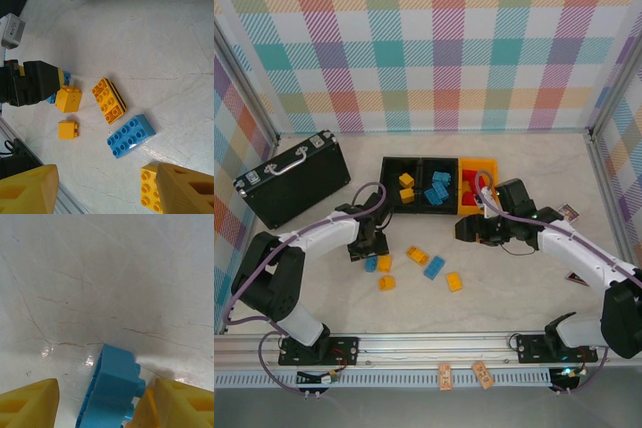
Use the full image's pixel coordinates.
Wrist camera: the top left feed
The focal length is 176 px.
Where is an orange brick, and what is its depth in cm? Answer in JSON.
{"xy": [109, 101], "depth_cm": 24.6}
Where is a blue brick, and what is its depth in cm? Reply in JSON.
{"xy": [130, 135], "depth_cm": 22.6}
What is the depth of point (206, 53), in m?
0.179
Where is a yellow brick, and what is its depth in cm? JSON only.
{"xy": [149, 191], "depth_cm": 20.9}
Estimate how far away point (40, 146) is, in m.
0.440
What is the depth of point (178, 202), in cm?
6.8
